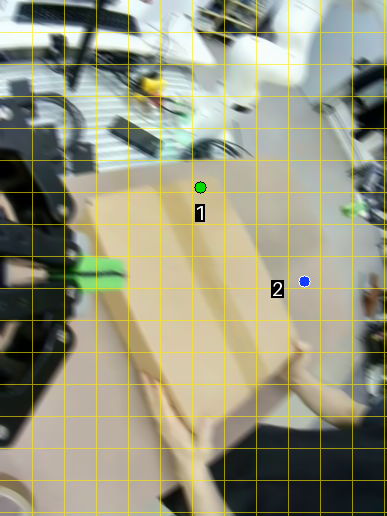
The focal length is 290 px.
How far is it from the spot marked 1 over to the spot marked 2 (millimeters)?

Approximately 427mm.

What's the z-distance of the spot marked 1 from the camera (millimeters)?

Approximately 481mm.

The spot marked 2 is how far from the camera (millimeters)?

Approximately 730mm.

